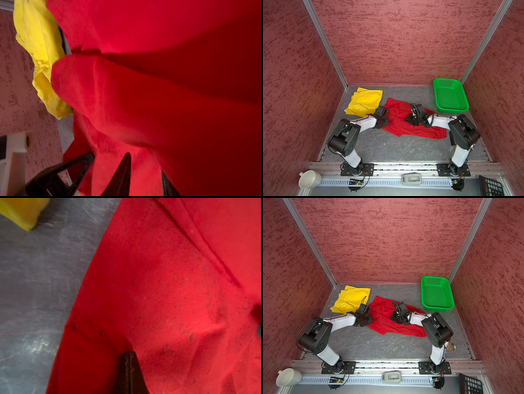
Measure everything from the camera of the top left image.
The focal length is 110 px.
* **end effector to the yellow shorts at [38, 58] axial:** 27.0 centimetres
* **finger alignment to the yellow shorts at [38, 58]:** 29.8 centimetres left, 3.2 centimetres up
